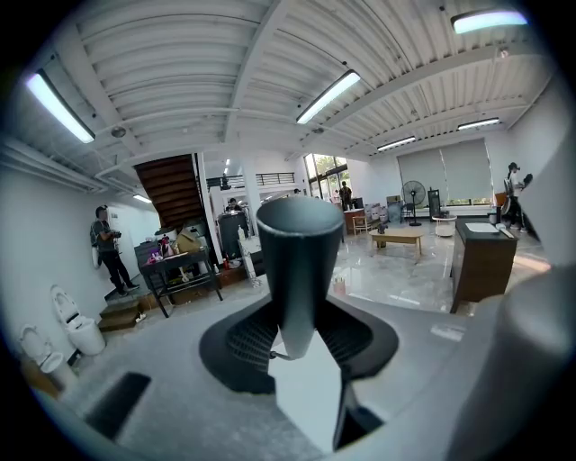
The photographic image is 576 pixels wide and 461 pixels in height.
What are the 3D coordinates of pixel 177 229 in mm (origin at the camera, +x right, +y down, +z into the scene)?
(-2870, 22, 2842)

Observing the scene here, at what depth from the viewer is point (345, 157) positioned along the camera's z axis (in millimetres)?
4272

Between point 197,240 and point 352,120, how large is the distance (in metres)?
3.98

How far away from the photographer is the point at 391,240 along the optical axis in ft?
6.57

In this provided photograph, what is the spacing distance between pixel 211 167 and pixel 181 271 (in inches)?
276.97

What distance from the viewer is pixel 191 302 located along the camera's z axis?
5.959 ft

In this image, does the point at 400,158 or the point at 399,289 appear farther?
the point at 400,158

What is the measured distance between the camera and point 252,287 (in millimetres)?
2142

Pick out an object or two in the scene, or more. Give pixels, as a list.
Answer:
- dark round handle (298, 262)

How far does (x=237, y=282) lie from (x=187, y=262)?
1029 mm

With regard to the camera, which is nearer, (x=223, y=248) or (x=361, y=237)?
(x=223, y=248)

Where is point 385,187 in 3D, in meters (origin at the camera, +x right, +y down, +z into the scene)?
(3.882, -1.678, 4.846)

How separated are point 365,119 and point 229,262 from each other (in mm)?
4204

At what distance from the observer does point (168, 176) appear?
2.34 meters

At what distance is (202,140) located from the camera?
1.99 m

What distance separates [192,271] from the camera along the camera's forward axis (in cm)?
217.6

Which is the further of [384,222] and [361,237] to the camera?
[384,222]

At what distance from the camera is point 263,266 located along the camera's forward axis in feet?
7.37
